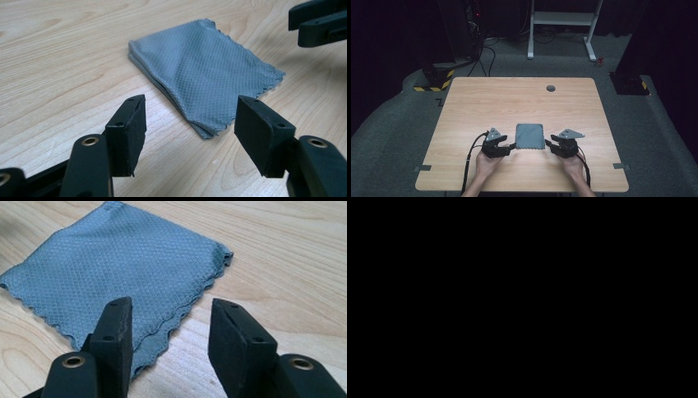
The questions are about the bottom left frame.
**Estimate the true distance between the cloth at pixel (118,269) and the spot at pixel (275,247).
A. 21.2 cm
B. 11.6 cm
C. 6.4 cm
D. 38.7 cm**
B

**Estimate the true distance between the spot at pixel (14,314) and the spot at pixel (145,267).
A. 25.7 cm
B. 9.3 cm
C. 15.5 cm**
B

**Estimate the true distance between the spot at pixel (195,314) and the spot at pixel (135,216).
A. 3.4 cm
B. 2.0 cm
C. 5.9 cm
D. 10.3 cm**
D

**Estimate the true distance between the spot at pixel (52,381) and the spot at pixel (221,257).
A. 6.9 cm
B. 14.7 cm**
B

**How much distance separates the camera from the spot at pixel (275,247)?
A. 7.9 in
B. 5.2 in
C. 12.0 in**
A

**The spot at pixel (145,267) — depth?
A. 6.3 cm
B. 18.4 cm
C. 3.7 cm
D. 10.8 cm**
B

